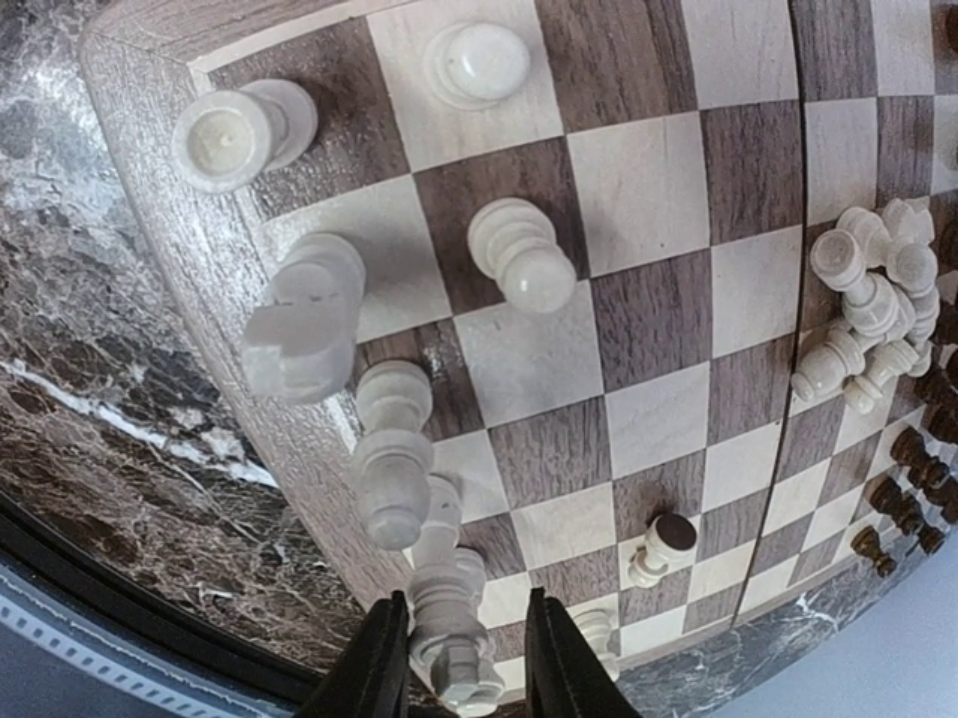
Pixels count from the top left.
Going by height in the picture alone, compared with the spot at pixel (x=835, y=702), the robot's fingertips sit higher.
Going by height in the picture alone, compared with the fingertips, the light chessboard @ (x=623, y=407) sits higher.
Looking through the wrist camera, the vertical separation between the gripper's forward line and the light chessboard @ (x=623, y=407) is 0.9 in up.
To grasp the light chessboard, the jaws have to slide right.
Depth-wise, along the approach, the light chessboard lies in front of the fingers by 1.7 in.
